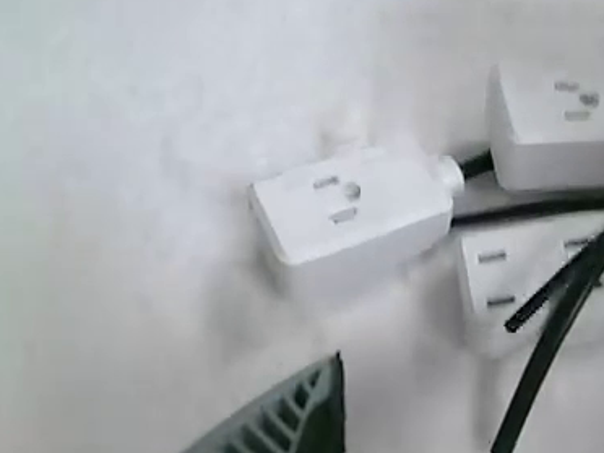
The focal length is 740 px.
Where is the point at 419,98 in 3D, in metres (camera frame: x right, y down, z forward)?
(0.032, -0.035, 0.198)

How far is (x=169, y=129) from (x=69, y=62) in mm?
39

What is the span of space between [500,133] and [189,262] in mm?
87

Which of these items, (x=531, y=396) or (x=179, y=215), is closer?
(x=531, y=396)

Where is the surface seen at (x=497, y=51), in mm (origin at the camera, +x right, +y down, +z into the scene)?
(53, -48, 198)

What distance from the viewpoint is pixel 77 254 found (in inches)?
8.05

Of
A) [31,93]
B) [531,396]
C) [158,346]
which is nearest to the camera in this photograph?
[531,396]

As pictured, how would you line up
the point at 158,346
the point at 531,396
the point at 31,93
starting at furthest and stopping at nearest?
1. the point at 31,93
2. the point at 158,346
3. the point at 531,396

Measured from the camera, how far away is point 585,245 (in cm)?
15.8

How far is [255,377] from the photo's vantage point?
0.18m

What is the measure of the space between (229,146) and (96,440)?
8.2 cm

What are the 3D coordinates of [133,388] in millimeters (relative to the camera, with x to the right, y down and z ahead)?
(-42, 41, 190)

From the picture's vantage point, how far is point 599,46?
0.19m

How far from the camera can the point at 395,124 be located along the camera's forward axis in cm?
19.7

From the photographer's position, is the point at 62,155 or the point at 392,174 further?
the point at 62,155

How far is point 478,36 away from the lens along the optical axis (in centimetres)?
20.0

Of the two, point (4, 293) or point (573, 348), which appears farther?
point (4, 293)

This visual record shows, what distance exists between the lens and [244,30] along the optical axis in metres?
0.21

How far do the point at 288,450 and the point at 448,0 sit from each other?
0.476 ft

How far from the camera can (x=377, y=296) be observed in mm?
185

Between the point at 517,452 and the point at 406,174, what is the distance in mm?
69

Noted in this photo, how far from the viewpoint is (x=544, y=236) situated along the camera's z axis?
16.2 cm
